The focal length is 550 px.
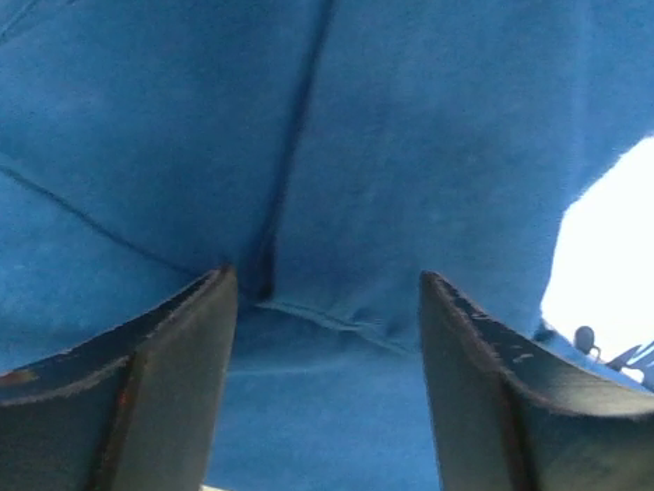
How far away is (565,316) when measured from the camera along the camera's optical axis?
205mm

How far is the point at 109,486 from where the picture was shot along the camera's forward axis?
0.248 feet

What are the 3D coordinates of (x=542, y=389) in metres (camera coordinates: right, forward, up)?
(0.029, 0.073, -0.019)

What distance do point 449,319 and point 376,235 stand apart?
5.3cm

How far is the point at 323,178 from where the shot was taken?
0.473ft

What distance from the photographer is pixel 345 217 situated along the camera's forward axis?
152 mm

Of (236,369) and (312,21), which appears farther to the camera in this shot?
(236,369)

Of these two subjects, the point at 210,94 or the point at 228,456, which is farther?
the point at 228,456

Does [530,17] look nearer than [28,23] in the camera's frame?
No

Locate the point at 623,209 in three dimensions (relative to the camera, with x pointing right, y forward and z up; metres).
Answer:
(0.102, 0.183, 0.012)

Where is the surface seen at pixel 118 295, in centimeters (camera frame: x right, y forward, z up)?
(-5.6, 14.8, -1.3)

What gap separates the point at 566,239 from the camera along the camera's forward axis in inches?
7.25

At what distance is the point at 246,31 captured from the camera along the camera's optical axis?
0.121 meters

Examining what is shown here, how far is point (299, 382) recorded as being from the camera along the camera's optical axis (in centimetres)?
18.4

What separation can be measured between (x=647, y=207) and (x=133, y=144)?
16.8cm

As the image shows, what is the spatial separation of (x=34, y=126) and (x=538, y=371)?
0.114 metres

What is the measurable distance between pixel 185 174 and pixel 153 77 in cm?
2.4

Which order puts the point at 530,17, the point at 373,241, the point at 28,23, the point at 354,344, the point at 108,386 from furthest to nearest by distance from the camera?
the point at 354,344, the point at 373,241, the point at 530,17, the point at 28,23, the point at 108,386

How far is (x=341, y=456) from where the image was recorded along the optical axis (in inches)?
8.30

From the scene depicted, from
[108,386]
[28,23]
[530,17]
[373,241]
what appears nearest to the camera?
[108,386]

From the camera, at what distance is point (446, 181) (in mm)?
154

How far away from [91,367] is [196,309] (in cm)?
3.2

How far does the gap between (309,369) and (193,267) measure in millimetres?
56
